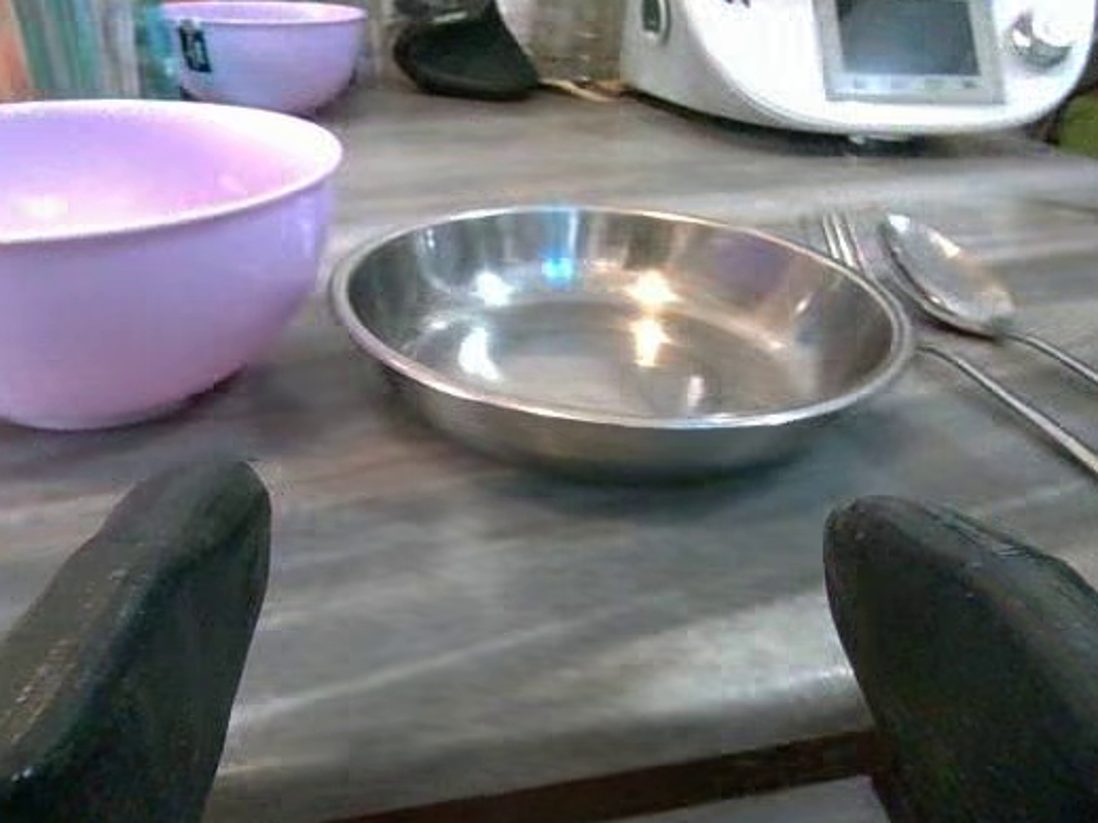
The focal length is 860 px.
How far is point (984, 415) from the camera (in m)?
0.246
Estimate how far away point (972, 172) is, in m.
0.504
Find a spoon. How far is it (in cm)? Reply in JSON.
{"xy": [953, 286], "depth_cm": 31.9}
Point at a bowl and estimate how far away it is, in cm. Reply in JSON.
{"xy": [599, 343], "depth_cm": 26.9}
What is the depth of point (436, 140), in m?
0.526
